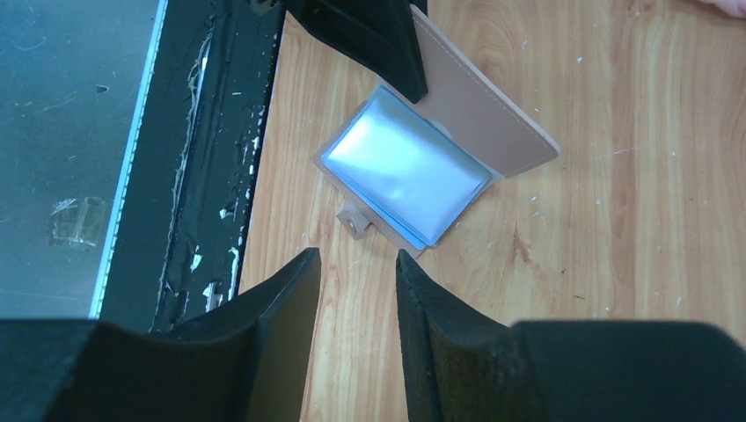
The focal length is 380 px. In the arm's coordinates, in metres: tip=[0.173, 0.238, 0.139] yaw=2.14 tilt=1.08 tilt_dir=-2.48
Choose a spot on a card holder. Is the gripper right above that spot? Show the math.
Card holder: pixel (413, 158)
Where the gripper would land: (391, 271)
Offset right in the image ≈ 0.018 m
Offset up in the image ≈ 0.074 m
Image right, in the arm's axes = (cos(yaw), sin(yaw)) = (cos(2.14), sin(2.14)) = (-0.539, 0.842)
Image up, in the arm's axes = (-sin(yaw), cos(yaw)) = (-0.842, -0.539)
Move = offset right × image right + offset up × image up = 0.018 × (-0.539, 0.842) + 0.074 × (-0.842, -0.539) = (-0.072, -0.025) m
Target = tip + move = (0.173, 0.238) + (-0.072, -0.025) = (0.101, 0.213) m
Distance to move = √((-0.072)² + (-0.025)²) = 0.076 m
Lined up (within 0.02 m)? 0.076 ≥ 0.02, so no
